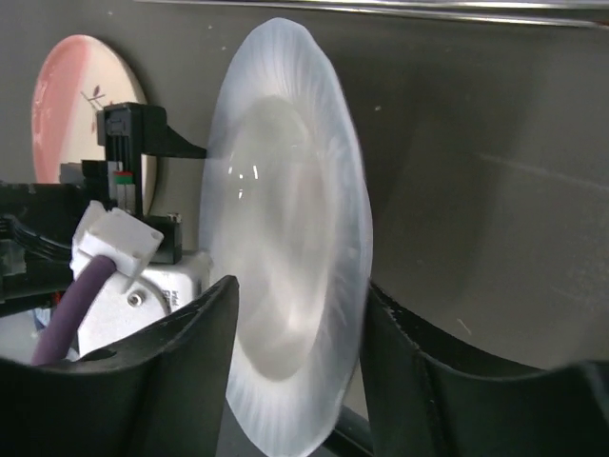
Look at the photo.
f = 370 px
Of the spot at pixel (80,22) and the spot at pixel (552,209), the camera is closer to the spot at pixel (552,209).
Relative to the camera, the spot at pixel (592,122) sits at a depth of 0.159 m.
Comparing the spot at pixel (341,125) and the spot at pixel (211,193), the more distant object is the spot at pixel (211,193).
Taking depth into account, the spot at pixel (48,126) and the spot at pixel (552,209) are 0.472 m apart.
